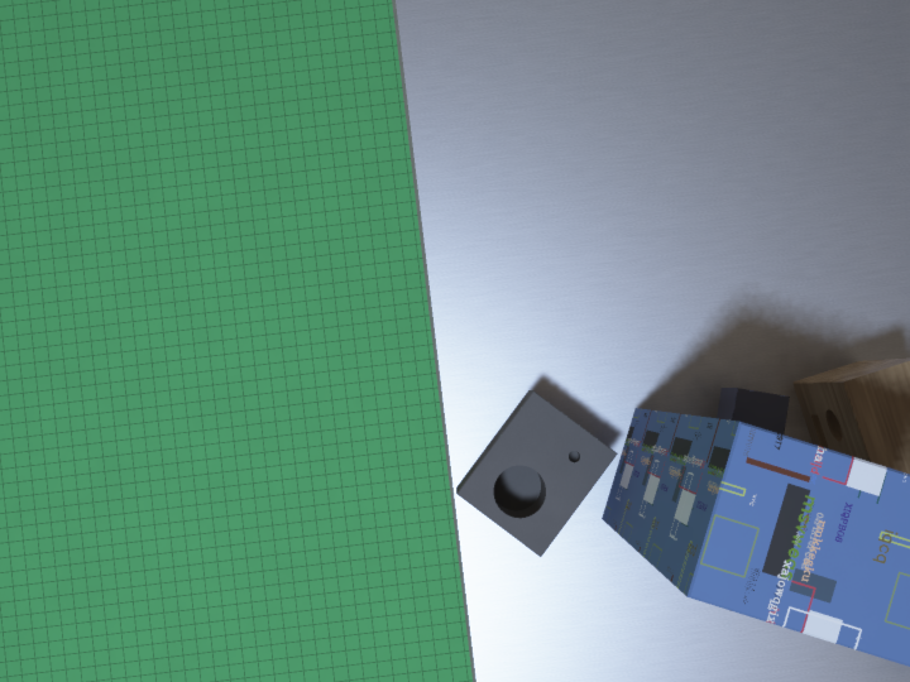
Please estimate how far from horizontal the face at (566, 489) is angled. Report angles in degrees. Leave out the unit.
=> 0
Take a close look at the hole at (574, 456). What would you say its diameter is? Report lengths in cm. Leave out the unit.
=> 0.6
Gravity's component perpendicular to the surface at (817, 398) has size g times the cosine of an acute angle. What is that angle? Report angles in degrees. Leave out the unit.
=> 90
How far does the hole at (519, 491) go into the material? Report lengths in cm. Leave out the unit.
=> 3.0
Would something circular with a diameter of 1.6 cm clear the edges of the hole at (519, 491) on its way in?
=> Yes
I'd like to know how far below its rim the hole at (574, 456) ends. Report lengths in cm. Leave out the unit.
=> 0.8
